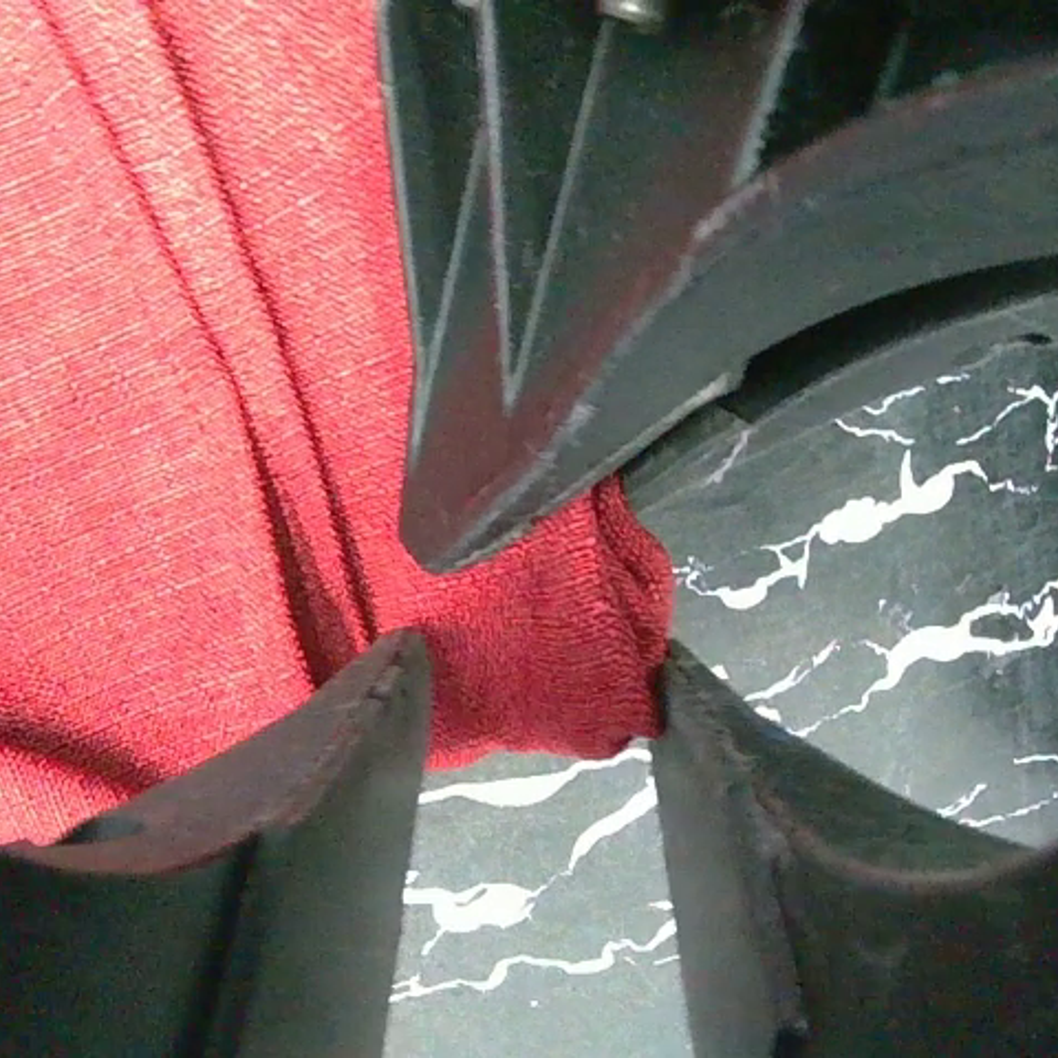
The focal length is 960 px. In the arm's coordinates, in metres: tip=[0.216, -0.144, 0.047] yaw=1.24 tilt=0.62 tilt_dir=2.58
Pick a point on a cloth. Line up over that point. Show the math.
Cloth: at (25, 331)
Spot straight below the gripper: (533, 651)
Offset right in the picture ≈ -0.076 m
Offset up in the picture ≈ 0.048 m
Picture right, in the arm's axes = (cos(yaw), sin(yaw)) = (cos(1.24), sin(1.24)) = (0.325, 0.946)
Picture up, in the arm's axes = (-sin(yaw), cos(yaw)) = (-0.946, 0.325)
Move = offset right × picture right + offset up × picture up = -0.076 × (0.325, 0.946) + 0.048 × (-0.946, 0.325) = (-0.070, -0.056) m
Target = tip + move = (0.216, -0.144) + (-0.070, -0.056) = (0.146, -0.200) m
Length of the move = √((-0.070)² + (-0.056)²) = 0.090 m
Lined up already (within 0.02 m)? 0.090 ≥ 0.02, so no
